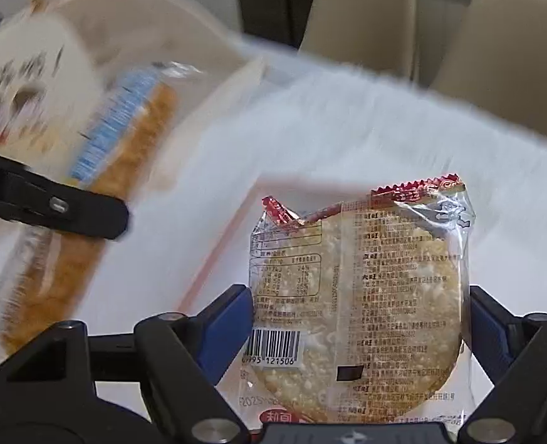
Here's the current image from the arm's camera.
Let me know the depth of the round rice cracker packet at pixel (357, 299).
13.2 cm.
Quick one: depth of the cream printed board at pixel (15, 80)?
59.3 cm.
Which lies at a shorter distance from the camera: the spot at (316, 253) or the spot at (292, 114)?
The spot at (316, 253).
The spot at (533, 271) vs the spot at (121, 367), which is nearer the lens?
The spot at (121, 367).
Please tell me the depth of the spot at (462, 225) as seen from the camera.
13.1 cm.
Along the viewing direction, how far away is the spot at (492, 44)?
92.4 cm.
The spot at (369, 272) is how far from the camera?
13.3 cm.
